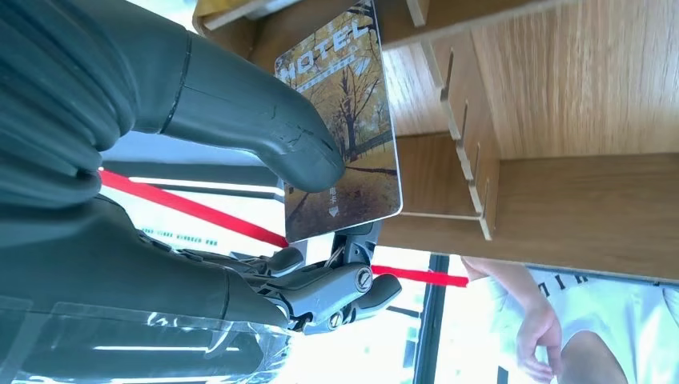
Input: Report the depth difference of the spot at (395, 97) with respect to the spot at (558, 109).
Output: ~29 millimetres.
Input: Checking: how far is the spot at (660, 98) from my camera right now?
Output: ~153 millimetres.
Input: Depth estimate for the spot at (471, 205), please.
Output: ~189 millimetres.
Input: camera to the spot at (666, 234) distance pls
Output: ~165 millimetres.
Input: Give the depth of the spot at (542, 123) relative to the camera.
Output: ~182 millimetres.
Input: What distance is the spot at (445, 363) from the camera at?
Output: ~3143 millimetres.
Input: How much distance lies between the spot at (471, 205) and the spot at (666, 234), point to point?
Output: ~90 millimetres.
